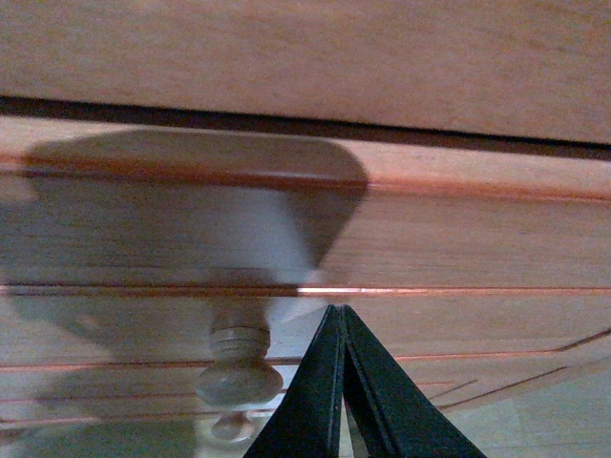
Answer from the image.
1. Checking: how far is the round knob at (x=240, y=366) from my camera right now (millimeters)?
107 millimeters
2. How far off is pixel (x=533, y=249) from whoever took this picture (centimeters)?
7.9 centimeters
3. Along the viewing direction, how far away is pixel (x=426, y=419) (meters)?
0.063 meters
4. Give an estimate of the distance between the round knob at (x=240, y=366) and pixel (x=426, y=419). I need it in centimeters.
5.9 centimeters
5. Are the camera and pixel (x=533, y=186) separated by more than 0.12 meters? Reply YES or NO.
NO
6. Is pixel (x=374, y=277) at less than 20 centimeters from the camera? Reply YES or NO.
YES
